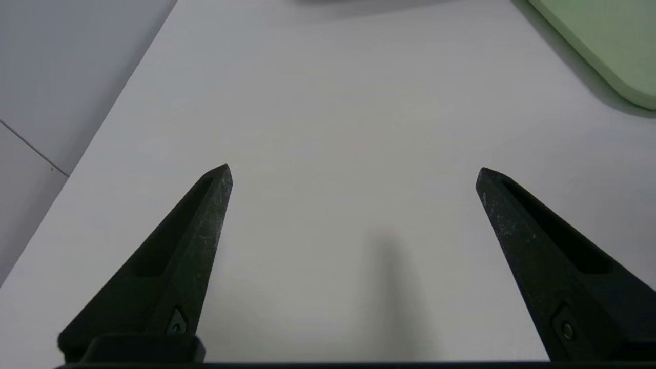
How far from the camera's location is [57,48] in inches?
11.20

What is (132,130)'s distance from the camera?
0.30m

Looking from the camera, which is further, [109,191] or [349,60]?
[349,60]

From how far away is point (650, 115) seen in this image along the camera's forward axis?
21.8 cm

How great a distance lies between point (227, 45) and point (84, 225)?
0.24 meters

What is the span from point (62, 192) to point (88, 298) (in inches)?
4.36

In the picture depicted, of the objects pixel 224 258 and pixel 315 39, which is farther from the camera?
pixel 315 39

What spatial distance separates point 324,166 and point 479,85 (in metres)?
0.14

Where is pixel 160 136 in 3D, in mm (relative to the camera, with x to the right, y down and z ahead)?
(-145, -43, 285)

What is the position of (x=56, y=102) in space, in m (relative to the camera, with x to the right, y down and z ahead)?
(-0.231, -0.071, 0.278)

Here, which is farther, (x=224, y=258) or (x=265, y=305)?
(x=224, y=258)

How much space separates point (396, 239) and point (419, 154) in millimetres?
69

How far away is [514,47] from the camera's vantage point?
0.29 meters

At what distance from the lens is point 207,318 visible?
0.18m

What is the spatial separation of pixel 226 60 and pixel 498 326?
13.29 inches

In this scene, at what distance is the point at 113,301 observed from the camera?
0.07 metres

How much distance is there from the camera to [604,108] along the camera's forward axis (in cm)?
22.8

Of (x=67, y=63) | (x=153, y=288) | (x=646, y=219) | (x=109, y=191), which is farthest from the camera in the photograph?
(x=67, y=63)

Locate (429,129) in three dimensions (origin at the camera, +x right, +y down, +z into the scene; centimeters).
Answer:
(7.4, -4.1, 24.1)

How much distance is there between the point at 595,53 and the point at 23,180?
454mm

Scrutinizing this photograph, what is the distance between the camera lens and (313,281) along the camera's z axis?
0.18m

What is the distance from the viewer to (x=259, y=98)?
297 mm

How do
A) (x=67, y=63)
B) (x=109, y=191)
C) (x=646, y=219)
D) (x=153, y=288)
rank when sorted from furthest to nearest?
1. (x=67, y=63)
2. (x=109, y=191)
3. (x=646, y=219)
4. (x=153, y=288)
